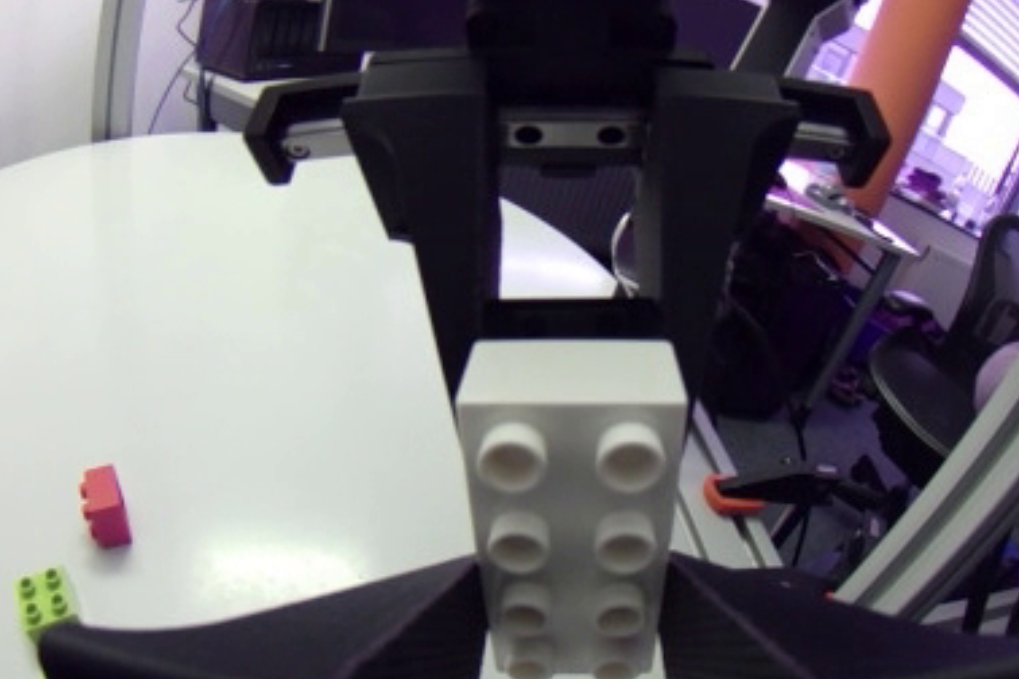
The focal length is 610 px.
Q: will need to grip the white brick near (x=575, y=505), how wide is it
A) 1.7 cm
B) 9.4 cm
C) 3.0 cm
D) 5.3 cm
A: C
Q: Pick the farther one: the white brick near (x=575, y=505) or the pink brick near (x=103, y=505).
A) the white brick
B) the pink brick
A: B
